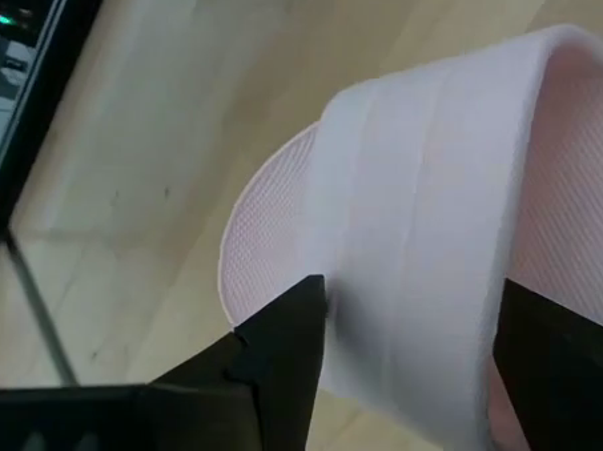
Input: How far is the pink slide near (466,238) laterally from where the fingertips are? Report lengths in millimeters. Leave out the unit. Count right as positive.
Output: 12
